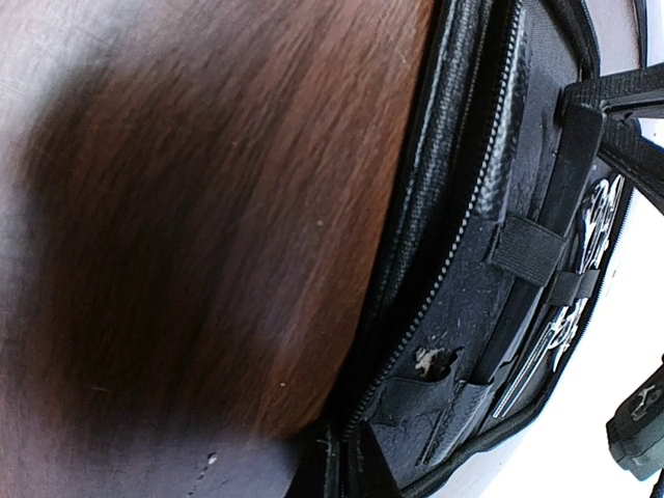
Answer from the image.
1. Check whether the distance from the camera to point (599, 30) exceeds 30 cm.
no
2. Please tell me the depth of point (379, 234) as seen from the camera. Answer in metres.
approximately 0.078 m
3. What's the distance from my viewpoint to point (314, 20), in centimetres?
approximately 5.0 cm
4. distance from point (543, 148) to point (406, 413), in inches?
approximately 3.9 in
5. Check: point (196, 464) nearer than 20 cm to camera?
yes
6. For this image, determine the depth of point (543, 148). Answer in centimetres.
approximately 10.2 cm
